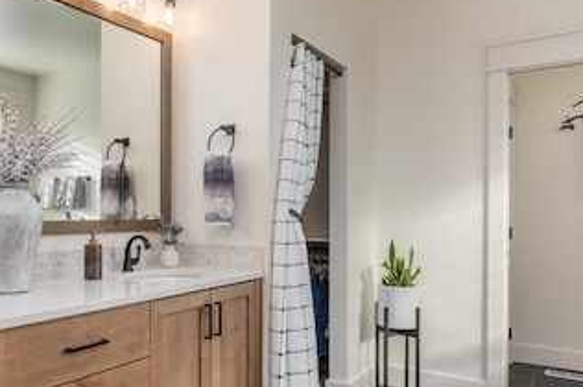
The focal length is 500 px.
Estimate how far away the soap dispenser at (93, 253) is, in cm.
205.7
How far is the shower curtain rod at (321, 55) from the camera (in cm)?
292.0
